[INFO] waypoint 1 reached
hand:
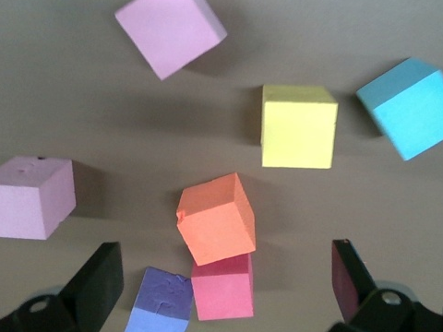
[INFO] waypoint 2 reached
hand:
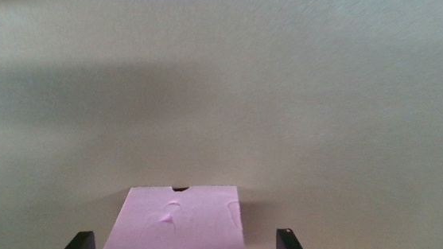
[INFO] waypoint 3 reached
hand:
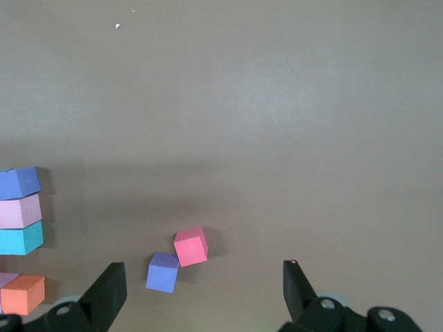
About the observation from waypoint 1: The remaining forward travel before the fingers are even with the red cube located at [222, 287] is 185 millimeters.
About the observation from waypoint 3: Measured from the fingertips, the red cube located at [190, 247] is 435 millimeters away.
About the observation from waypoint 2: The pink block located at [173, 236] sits 31 millimeters from the gripper's fingertips.
